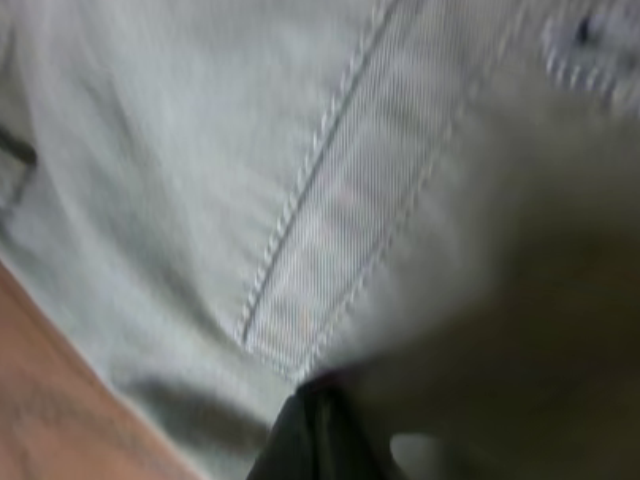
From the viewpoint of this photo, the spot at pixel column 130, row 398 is 128 mm away.
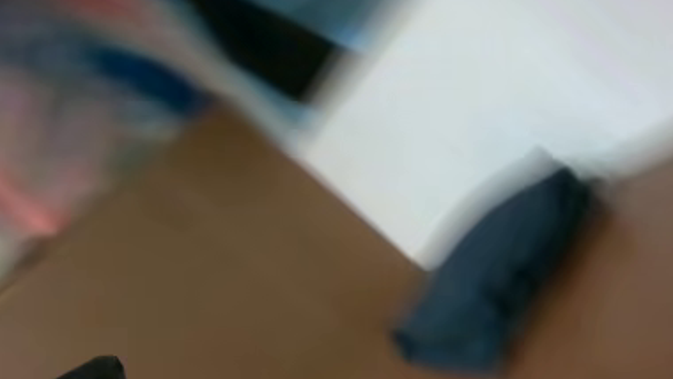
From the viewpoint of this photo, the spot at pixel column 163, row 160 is 1073 mm away.
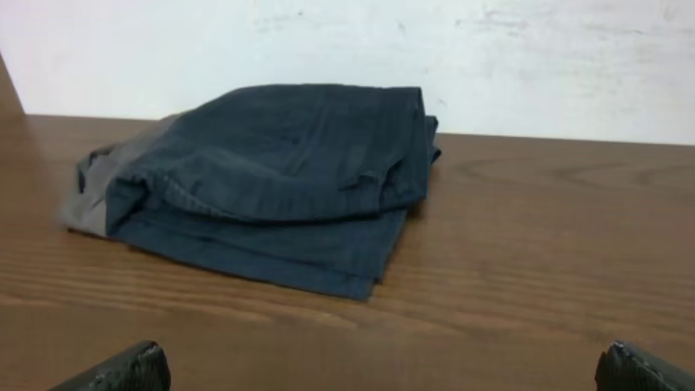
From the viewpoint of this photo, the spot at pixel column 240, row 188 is 373 mm away.
